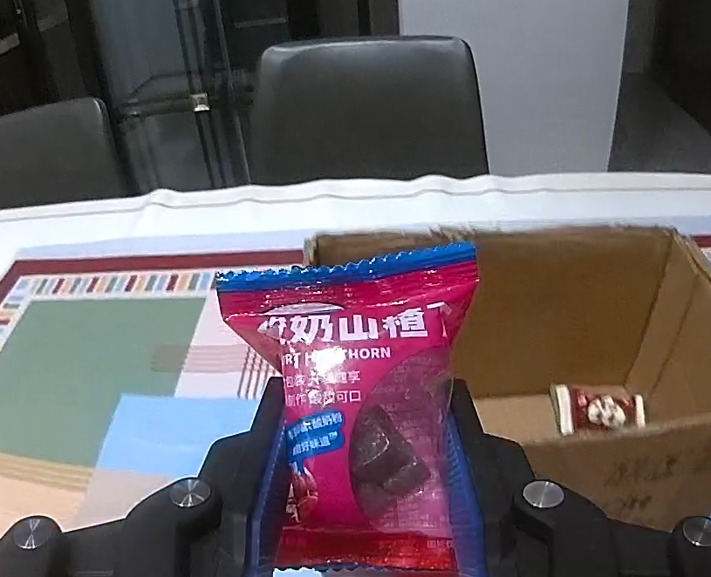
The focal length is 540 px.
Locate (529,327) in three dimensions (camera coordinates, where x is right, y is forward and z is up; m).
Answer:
(0.115, 0.342, -0.026)

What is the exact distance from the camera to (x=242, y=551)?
69mm

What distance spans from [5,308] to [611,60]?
4.595 feet

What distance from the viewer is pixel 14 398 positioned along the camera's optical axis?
415 millimetres

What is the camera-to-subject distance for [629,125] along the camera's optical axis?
2426 millimetres

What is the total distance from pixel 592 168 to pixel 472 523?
5.022 feet

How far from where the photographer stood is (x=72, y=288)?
0.536m

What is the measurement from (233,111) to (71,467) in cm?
131.4

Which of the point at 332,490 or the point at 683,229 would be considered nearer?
the point at 332,490

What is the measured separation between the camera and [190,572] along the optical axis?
6.5cm

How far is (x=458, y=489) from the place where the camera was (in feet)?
0.278

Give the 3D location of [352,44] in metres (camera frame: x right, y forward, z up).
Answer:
(-0.006, 0.823, 0.402)

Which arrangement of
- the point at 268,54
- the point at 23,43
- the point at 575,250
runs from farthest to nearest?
the point at 23,43
the point at 268,54
the point at 575,250

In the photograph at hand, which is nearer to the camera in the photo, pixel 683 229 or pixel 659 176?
pixel 683 229

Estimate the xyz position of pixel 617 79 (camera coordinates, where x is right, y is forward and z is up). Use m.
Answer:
(0.695, 1.228, 0.547)

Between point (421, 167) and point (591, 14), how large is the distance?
0.728 meters

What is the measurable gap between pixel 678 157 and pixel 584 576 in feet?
8.690

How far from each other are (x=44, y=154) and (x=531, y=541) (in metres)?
0.871

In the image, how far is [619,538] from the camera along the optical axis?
6.8 cm

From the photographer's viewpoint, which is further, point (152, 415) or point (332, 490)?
point (152, 415)

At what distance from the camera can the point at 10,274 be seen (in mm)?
570

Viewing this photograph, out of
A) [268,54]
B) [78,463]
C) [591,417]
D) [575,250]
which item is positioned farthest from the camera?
[268,54]

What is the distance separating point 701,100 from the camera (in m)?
2.394
